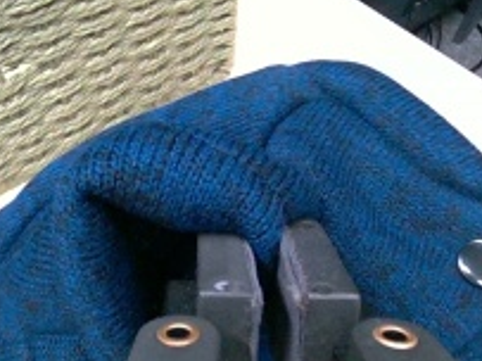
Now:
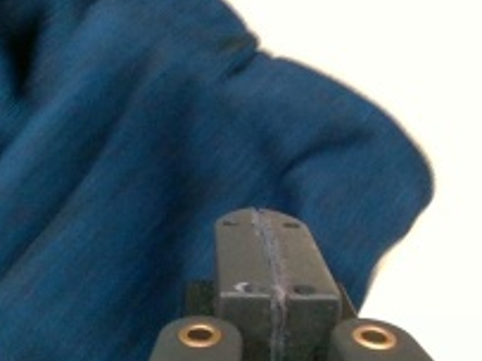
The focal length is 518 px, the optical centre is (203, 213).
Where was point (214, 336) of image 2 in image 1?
on the gripper
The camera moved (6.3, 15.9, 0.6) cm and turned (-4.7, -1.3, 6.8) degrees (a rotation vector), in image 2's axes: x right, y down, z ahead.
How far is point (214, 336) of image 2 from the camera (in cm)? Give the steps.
In image 1: it moves with the camera, so can't triangulate
Depth: about 7.1 cm
